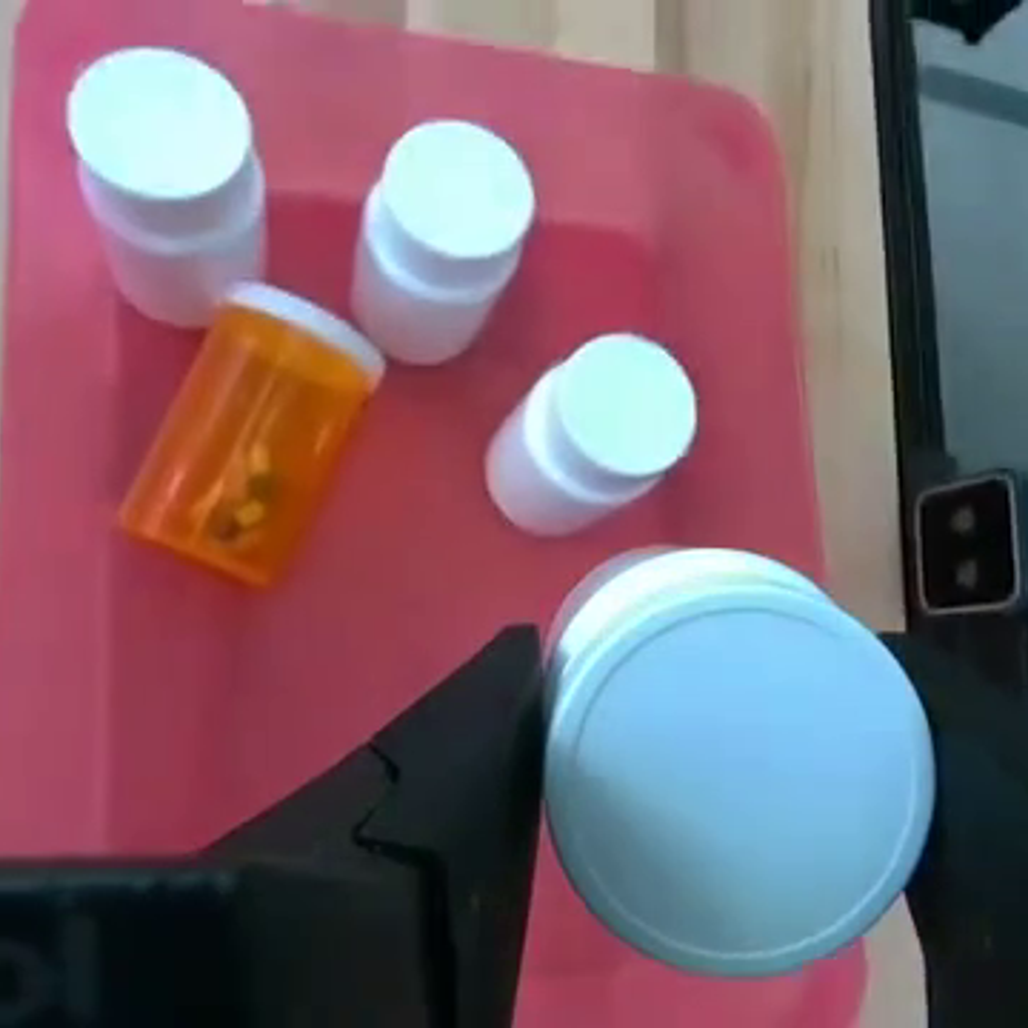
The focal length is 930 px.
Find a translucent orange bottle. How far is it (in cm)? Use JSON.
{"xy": [247, 432], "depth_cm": 22.9}
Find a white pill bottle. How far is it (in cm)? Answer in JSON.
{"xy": [735, 749], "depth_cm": 8.1}
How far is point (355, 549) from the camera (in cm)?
26.5
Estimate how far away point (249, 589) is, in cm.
25.3
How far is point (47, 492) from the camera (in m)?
0.237
